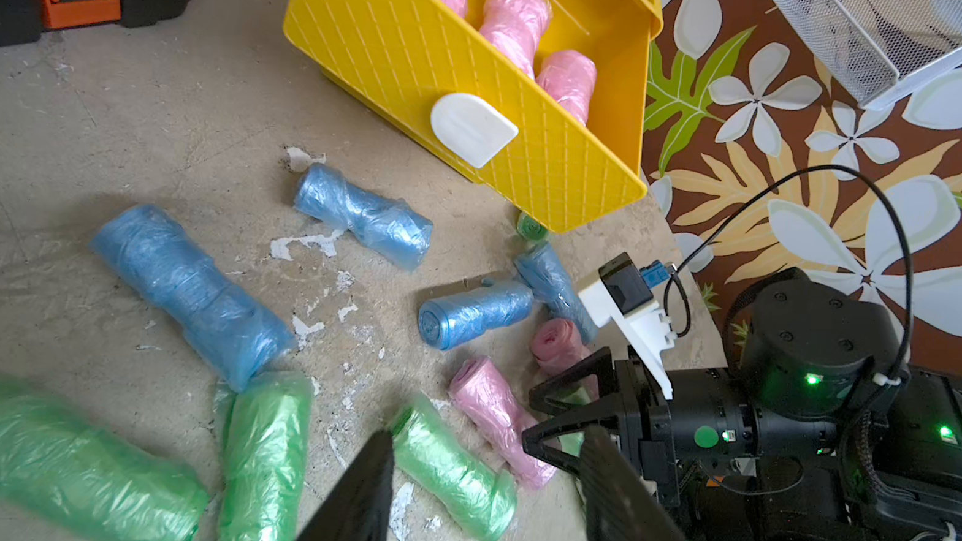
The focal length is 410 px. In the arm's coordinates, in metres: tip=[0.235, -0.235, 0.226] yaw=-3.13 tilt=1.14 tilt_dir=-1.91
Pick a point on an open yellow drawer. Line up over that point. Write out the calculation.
Open yellow drawer: pixel (387, 49)
Spot straight below the gripper: (287, 476)
Error right in the picture: about -0.031 m (as if seen from straight overhead; perspective puts the point's pixel right of the landing spot)
Error up in the picture: about 0.150 m
Picture right, in the arm's axes = (cos(yaw), sin(yaw)) = (cos(-3.13), sin(-3.13)) = (-1.000, -0.012)
Picture up, in the arm's axes = (-sin(yaw), cos(yaw)) = (0.012, -1.000)
Move = error right * picture right + error up * picture up = -0.031 * (-1.000, -0.012) + 0.150 * (0.012, -1.000) = (0.033, -0.150) m
Goal = tip + move = (0.235, -0.235) + (0.033, -0.150) = (0.268, -0.385) m
Length of the move = sqrt(0.033^2 + (-0.150)^2) = 0.154 m
Lined up to begin with (within 0.02 m)? 0.154 >= 0.02, so no
